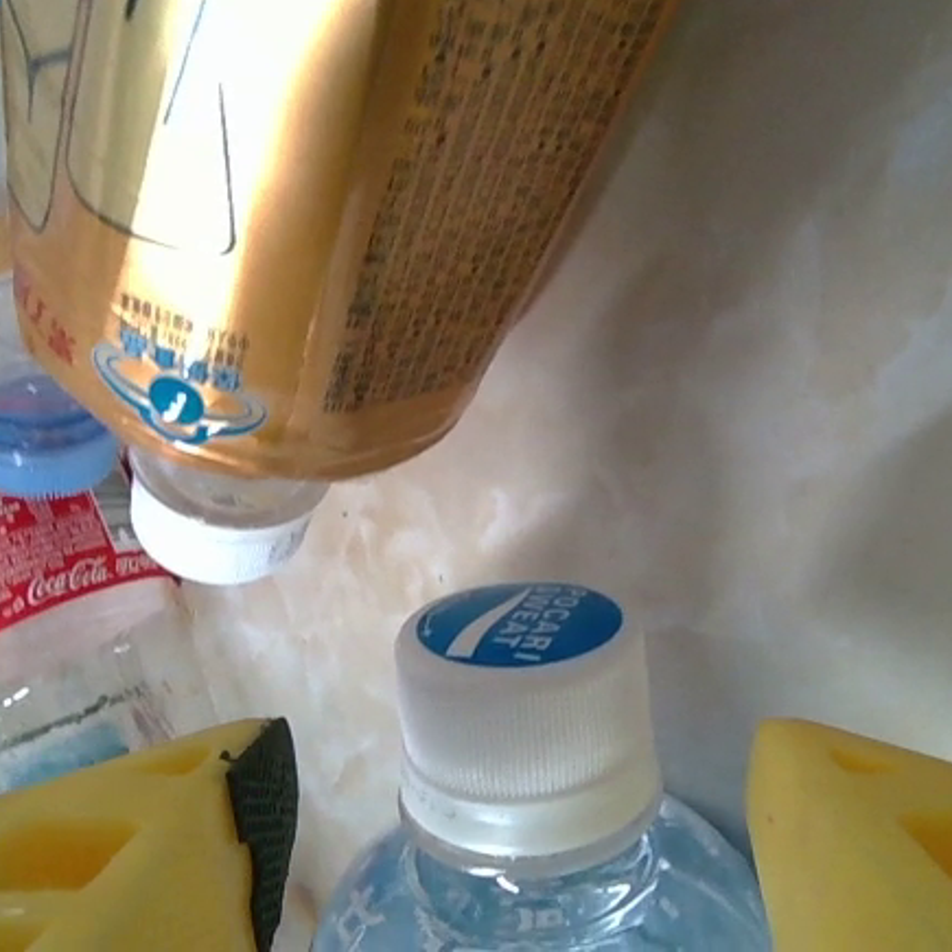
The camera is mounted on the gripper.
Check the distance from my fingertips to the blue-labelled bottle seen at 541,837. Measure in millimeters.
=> approximately 8 millimeters
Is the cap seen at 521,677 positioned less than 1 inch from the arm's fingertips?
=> yes
